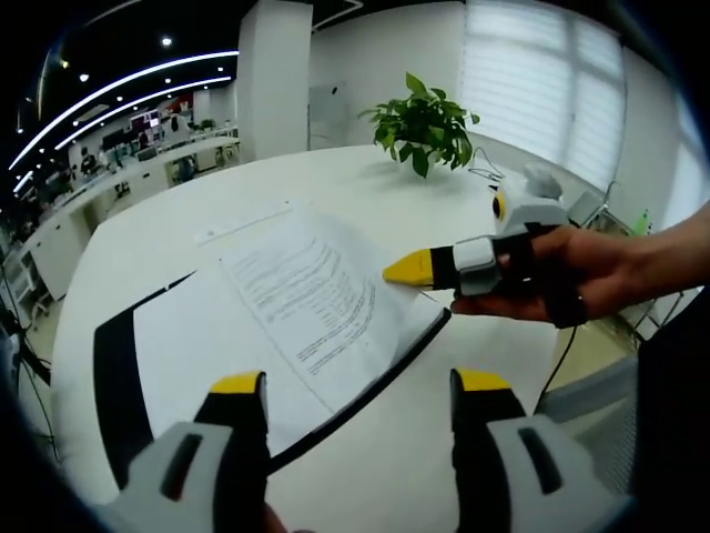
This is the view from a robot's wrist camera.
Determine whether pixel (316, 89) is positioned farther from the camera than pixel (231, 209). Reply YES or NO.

YES

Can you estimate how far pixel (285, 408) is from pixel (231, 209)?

The real-world distance between pixel (231, 209) and pixel (285, 408) is approximately 49.8 cm.

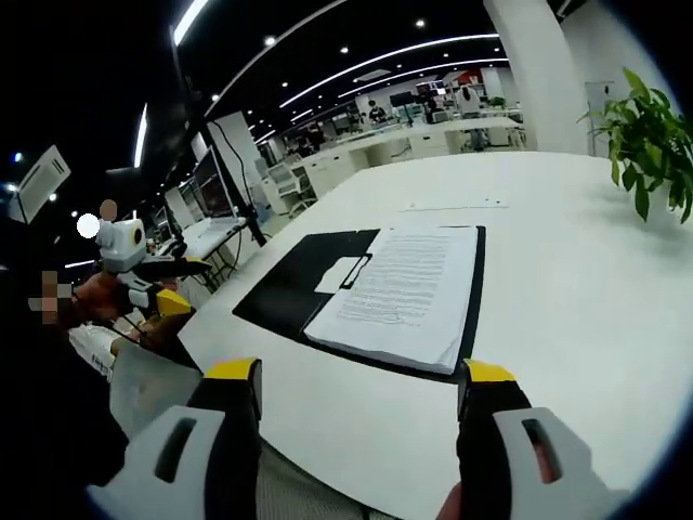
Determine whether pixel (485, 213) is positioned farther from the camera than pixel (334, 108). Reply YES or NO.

NO

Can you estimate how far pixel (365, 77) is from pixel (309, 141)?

The real-world distance between pixel (309, 141) and pixel (365, 77) is approximately 245.7 cm.

